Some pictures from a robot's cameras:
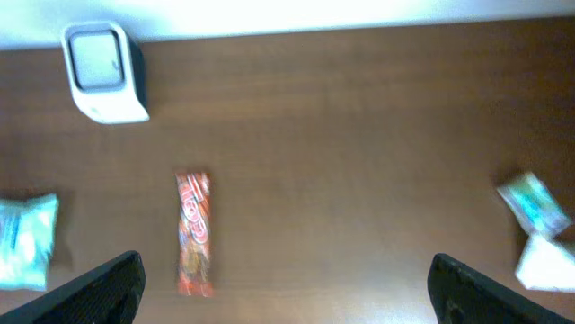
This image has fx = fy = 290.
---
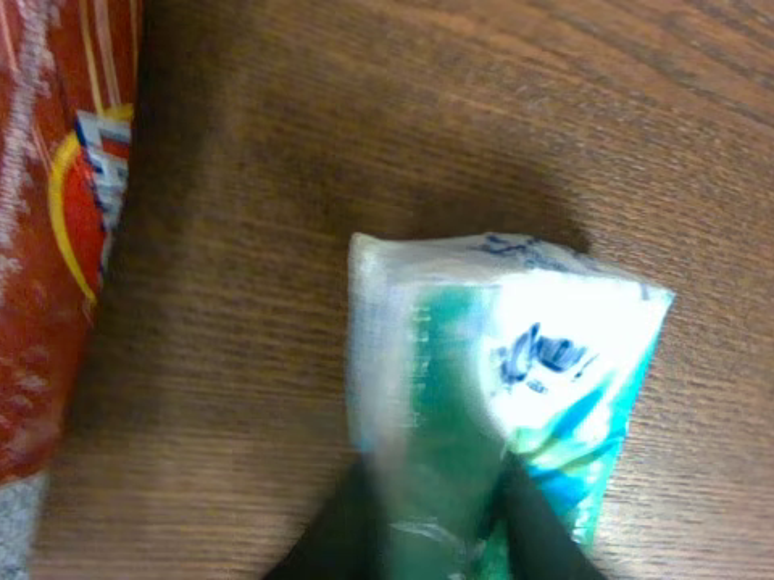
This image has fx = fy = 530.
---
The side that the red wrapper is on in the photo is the left.
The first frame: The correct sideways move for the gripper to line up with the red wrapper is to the left.
